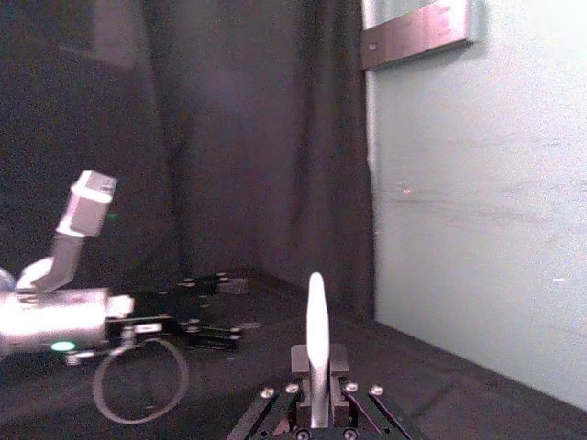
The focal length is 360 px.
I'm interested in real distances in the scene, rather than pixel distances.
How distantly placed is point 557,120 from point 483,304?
376 mm

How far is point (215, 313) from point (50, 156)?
0.432m

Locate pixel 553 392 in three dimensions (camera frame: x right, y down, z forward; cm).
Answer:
(48.4, 32.0, 66.5)

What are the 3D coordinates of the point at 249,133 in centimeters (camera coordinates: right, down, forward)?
(-10.3, -20.5, 84.7)

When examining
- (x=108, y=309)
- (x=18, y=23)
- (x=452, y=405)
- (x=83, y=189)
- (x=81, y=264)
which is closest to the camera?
(x=83, y=189)

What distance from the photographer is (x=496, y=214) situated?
0.702 m

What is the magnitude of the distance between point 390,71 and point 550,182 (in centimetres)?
42.4

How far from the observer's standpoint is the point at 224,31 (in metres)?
0.778

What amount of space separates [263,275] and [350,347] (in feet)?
1.240

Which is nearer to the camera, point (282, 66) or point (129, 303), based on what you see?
point (129, 303)

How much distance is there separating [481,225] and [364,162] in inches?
12.13

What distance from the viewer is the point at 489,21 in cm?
66.1

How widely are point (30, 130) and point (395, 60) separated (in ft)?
2.455

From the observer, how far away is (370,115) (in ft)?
2.953

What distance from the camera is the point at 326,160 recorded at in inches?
35.58

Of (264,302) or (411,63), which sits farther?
(411,63)

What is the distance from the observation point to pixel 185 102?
30.55 inches

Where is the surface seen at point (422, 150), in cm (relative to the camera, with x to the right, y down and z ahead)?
(29.2, -15.8, 81.2)

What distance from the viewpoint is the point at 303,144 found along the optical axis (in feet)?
2.920

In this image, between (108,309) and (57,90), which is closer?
(108,309)

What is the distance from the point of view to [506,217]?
688 millimetres

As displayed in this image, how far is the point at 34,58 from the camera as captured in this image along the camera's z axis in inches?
25.21

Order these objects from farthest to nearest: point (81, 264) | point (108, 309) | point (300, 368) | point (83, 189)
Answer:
point (81, 264) → point (108, 309) → point (83, 189) → point (300, 368)
